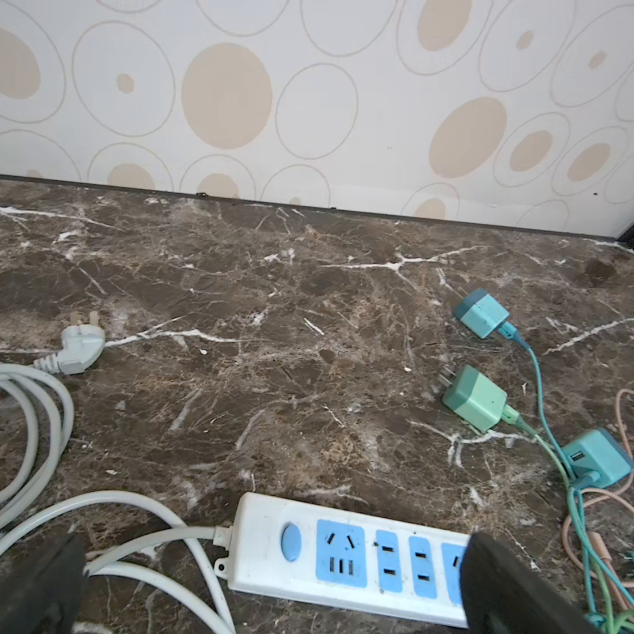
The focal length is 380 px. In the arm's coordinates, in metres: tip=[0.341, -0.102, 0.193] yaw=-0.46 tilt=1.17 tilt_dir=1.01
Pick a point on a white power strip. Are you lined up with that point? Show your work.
White power strip: pixel (306, 553)
Spot straight below the gripper: (199, 630)
Offset right in the picture ≈ 0.062 m
Offset up in the picture ≈ 0.035 m
Picture right, in the arm's axes = (cos(yaw), sin(yaw)) = (cos(-0.46), sin(-0.46)) = (0.896, -0.444)
Picture up, in the arm's axes = (-sin(yaw), cos(yaw)) = (0.444, 0.896)
Move = offset right × picture right + offset up × picture up = 0.062 × (0.896, -0.444) + 0.035 × (0.444, 0.896) = (0.071, 0.004) m
Target = tip + move = (0.341, -0.102) + (0.071, 0.004) = (0.412, -0.098) m
Distance to move = √(0.071² + 0.004²) = 0.071 m
Lined up (within 0.02 m)? 0.071 ≥ 0.02, so no
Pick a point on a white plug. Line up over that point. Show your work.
White plug: pixel (84, 336)
Spot straight below the gripper: (199, 630)
Offset right in the picture ≈ -0.112 m
Offset up in the picture ≈ 0.176 m
Picture right, in the arm's axes = (cos(yaw), sin(yaw)) = (cos(-0.46), sin(-0.46)) = (0.896, -0.444)
Picture up, in the arm's axes = (-sin(yaw), cos(yaw)) = (0.444, 0.896)
Move = offset right × picture right + offset up × picture up = -0.112 × (0.896, -0.444) + 0.176 × (0.444, 0.896) = (-0.022, 0.207) m
Target = tip + move = (0.341, -0.102) + (-0.022, 0.207) = (0.319, 0.105) m
Distance to move = √((-0.022)² + 0.207²) = 0.208 m
Lined up already (within 0.02 m)? 0.208 ≥ 0.02, so no
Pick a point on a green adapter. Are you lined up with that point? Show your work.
Green adapter: pixel (473, 398)
Spot straight below the gripper: (199, 630)
Offset right in the picture ≈ 0.231 m
Offset up in the picture ≈ 0.162 m
Picture right, in the arm's axes = (cos(yaw), sin(yaw)) = (cos(-0.46), sin(-0.46)) = (0.896, -0.444)
Picture up, in the arm's axes = (-sin(yaw), cos(yaw)) = (0.444, 0.896)
Move = offset right × picture right + offset up × picture up = 0.231 × (0.896, -0.444) + 0.162 × (0.444, 0.896) = (0.279, 0.043) m
Target = tip + move = (0.341, -0.102) + (0.279, 0.043) = (0.620, -0.059) m
Distance to move = √(0.279² + 0.043²) = 0.282 m
Lined up (within 0.02 m)? 0.282 ≥ 0.02, so no
